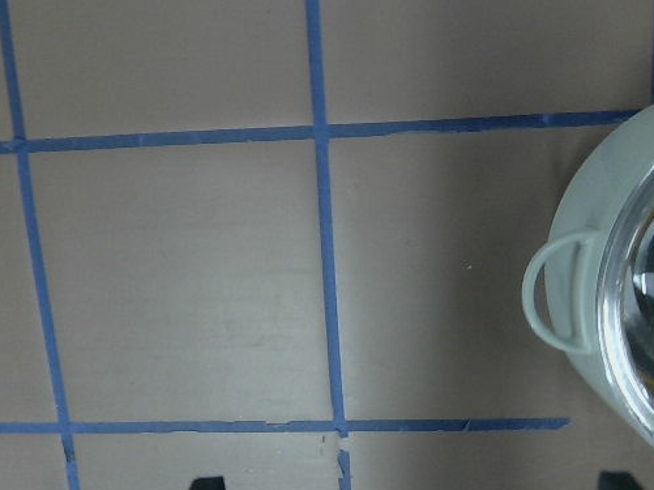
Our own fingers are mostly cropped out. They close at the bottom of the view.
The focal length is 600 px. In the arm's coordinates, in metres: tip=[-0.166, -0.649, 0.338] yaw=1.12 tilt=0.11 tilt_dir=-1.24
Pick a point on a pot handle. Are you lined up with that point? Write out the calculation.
Pot handle: pixel (575, 344)
Spot straight below the gripper: (408, 265)
Offset right in the picture ≈ 0.098 m
Offset up in the picture ≈ -0.024 m
Picture right, in the arm's axes = (cos(yaw), sin(yaw)) = (cos(1.12), sin(1.12)) = (0.436, 0.900)
Picture up, in the arm's axes = (-sin(yaw), cos(yaw)) = (-0.900, 0.436)
Move = offset right × picture right + offset up × picture up = 0.098 × (0.436, 0.900) + (-0.024) × (-0.900, 0.436) = (0.064, 0.078) m
New position = tip + move = (-0.166, -0.649) + (0.064, 0.078) = (-0.102, -0.571) m
Length of the move = √(0.064² + 0.078²) = 0.101 m
Lined up (within 0.02 m)? 0.101 ≥ 0.02, so no
